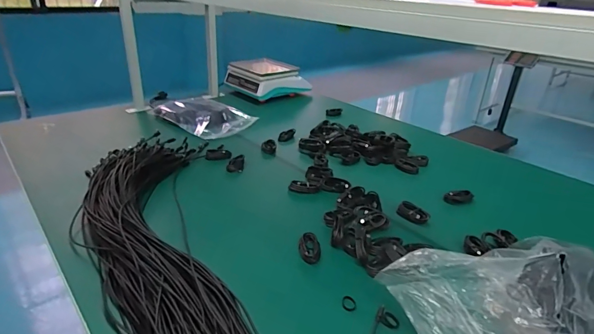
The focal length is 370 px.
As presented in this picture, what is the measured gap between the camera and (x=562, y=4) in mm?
505

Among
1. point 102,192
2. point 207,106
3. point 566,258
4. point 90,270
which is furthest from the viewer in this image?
point 207,106

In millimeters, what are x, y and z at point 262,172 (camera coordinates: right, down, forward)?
(-96, 14, 1015)

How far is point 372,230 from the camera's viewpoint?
0.795 m

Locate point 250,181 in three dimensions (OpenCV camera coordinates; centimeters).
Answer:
(-12.1, 3.9, 96.7)

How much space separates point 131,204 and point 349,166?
1.943ft

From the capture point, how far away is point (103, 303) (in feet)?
1.952

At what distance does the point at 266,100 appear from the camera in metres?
1.568

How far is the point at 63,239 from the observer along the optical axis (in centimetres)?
71.8

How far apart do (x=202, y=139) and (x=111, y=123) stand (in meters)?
0.337

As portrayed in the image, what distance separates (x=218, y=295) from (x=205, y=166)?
1.590ft

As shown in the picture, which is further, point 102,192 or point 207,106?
point 207,106

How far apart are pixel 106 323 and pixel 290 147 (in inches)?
28.43

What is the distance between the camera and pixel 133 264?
60.7 centimetres

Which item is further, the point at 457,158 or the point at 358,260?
the point at 457,158

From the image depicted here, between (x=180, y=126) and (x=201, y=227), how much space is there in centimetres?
53.5

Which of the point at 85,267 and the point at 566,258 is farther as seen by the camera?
the point at 85,267

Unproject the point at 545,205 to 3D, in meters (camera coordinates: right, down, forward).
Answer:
(0.553, 0.085, 0.819)

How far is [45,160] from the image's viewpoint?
1.031 meters

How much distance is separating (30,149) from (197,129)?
46.6 cm

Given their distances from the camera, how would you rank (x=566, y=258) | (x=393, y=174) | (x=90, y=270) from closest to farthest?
(x=566, y=258)
(x=90, y=270)
(x=393, y=174)

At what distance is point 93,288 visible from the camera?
0.628 meters

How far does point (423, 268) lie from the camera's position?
0.546 meters
